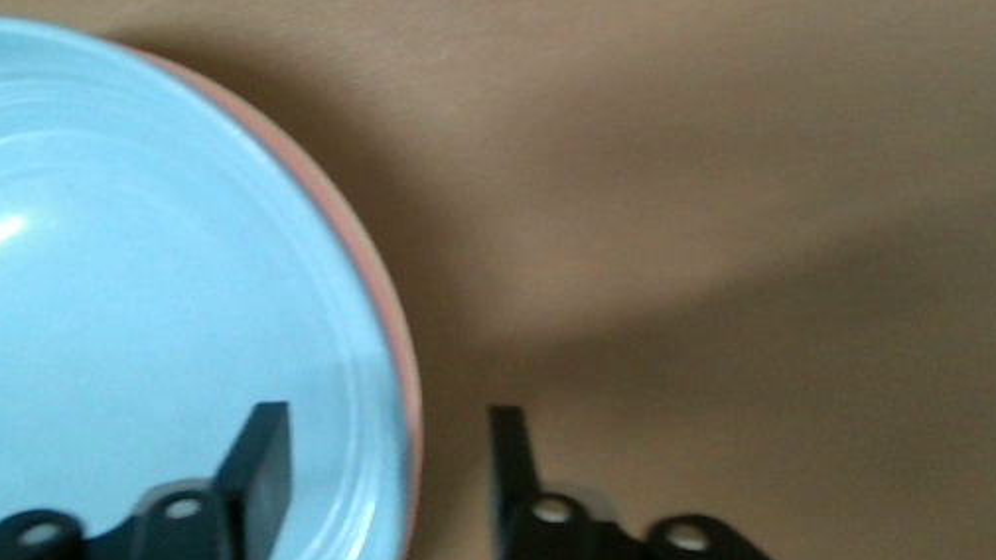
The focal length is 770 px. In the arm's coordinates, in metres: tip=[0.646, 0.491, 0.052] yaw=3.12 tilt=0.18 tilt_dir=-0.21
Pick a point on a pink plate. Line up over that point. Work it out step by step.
Pink plate: at (397, 348)
Where the gripper would land: (405, 425)
Gap right in the picture ≈ -0.003 m
Gap up in the picture ≈ 0.017 m
Picture right, in the arm's axes = (cos(yaw), sin(yaw)) = (cos(3.12), sin(3.12)) = (-1.000, 0.022)
Picture up, in the arm's axes = (-sin(yaw), cos(yaw)) = (-0.022, -1.000)
Move = gap right × picture right + gap up × picture up = -0.003 × (-1.000, 0.022) + 0.017 × (-0.022, -1.000) = (0.003, -0.017) m
Goal = tip + move = (0.646, 0.491) + (0.003, -0.017) = (0.649, 0.474) m
Length of the move = √(0.003² + (-0.017)²) = 0.017 m
Lined up before moving (within 0.02 m)? 0.017 < 0.02, so yes
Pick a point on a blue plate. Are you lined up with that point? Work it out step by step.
Blue plate: at (64, 286)
Where the gripper would land: (405, 425)
Gap right in the picture ≈ -0.105 m
Gap up in the picture ≈ 0.025 m
Picture right, in the arm's axes = (cos(yaw), sin(yaw)) = (cos(3.12), sin(3.12)) = (-1.000, 0.022)
Picture up, in the arm's axes = (-sin(yaw), cos(yaw)) = (-0.022, -1.000)
Move = gap right × picture right + gap up × picture up = -0.105 × (-1.000, 0.022) + 0.025 × (-0.022, -1.000) = (0.104, -0.027) m
Goal = tip + move = (0.646, 0.491) + (0.104, -0.027) = (0.750, 0.464) m
Length of the move = √(0.104² + (-0.027)²) = 0.107 m
Lined up (within 0.02 m)? 0.107 ≥ 0.02, so no
